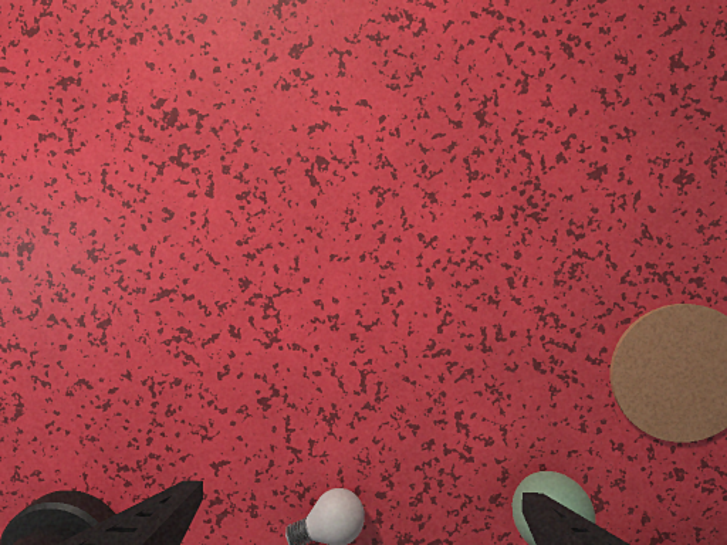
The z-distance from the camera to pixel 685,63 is 32 cm.
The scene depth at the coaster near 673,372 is 33 cm.
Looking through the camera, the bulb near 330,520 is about 32 cm away.
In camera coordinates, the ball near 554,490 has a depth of 31 cm.
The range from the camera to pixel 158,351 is 35 cm.
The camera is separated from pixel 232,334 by 35 cm.
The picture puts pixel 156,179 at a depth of 34 cm.
